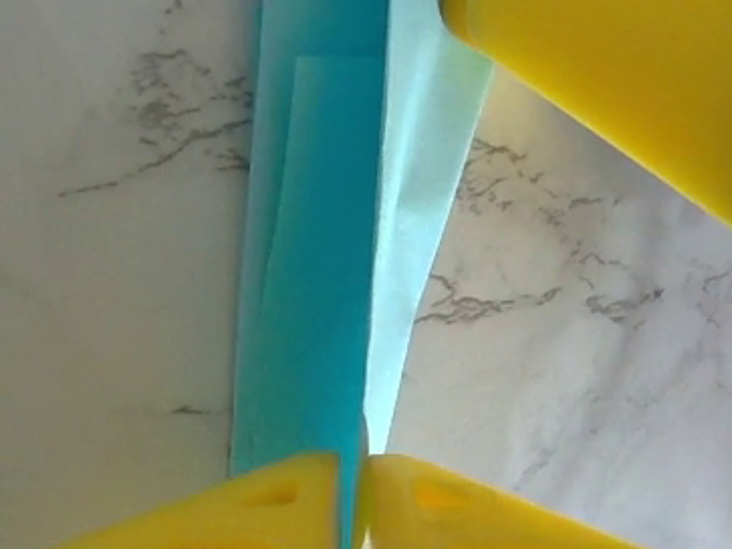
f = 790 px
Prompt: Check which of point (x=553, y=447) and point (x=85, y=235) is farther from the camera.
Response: Point (x=553, y=447)

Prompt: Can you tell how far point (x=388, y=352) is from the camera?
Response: 11 centimeters

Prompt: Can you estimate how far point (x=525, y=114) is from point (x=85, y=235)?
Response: 7 centimeters

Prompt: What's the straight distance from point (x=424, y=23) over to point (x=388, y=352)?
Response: 4 centimeters

